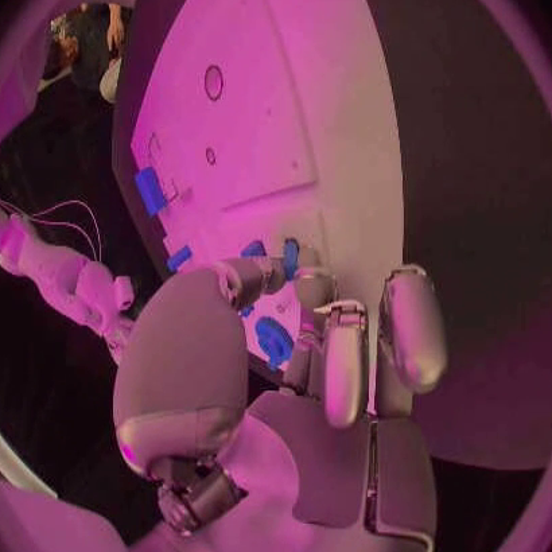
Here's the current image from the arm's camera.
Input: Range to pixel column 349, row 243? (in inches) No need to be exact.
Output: 5
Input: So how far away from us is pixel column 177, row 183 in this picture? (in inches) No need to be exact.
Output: 7
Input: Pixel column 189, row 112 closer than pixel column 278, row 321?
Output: yes
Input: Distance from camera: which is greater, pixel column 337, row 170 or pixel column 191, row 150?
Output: pixel column 191, row 150
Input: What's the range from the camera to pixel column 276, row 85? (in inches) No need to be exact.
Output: 3
